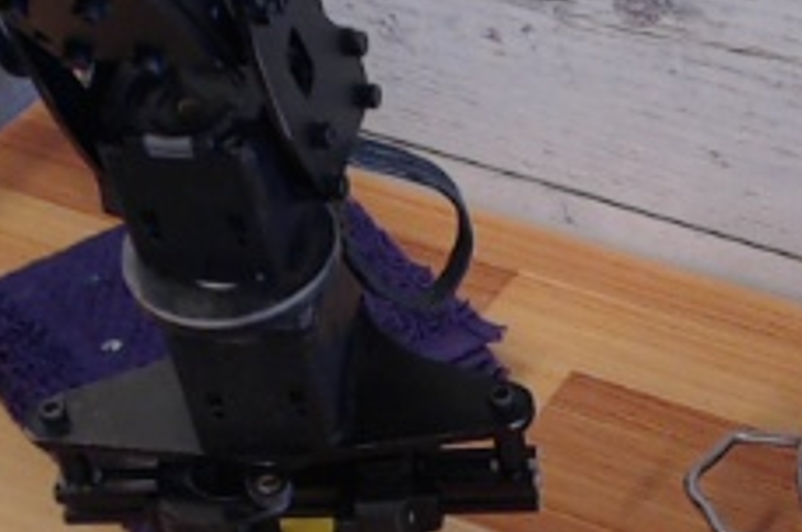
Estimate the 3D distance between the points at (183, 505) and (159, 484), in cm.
0.8
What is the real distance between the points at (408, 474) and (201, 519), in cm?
4.3
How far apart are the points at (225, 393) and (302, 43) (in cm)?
7.5
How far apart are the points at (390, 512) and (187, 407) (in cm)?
4.6
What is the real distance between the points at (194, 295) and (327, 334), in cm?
3.5
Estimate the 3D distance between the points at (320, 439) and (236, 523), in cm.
3.4
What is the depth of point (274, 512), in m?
0.444
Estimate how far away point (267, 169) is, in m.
0.370
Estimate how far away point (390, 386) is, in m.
0.428
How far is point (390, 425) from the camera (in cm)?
42.2
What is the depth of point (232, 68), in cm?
36.9
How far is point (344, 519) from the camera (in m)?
0.431
